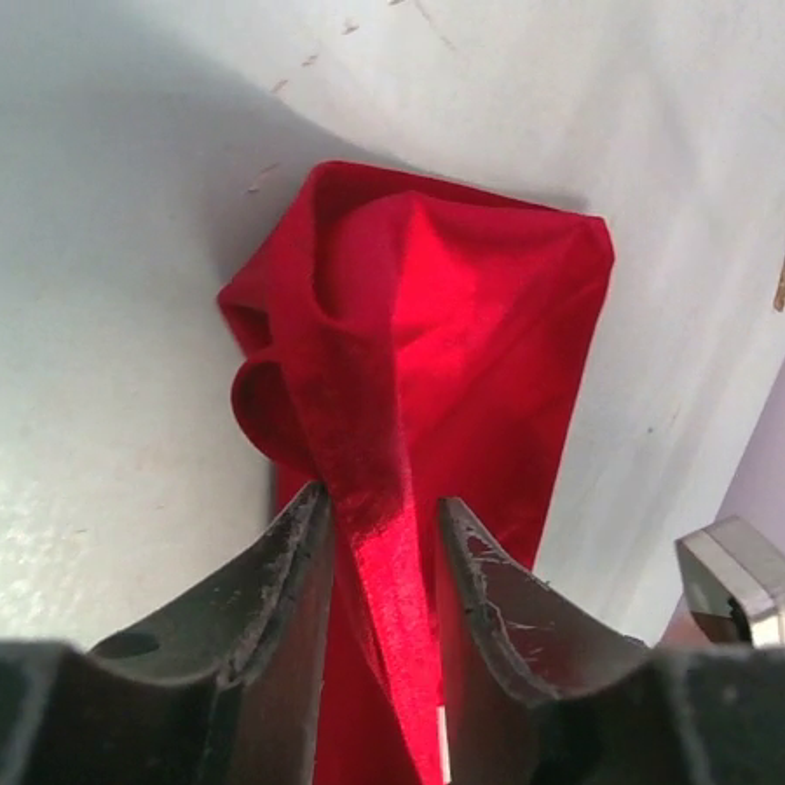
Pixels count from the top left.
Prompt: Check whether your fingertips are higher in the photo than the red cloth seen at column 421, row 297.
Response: no

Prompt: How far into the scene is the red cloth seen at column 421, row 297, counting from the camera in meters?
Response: 0.220 m

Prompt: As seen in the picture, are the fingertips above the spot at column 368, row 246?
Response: no

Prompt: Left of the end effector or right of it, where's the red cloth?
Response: right

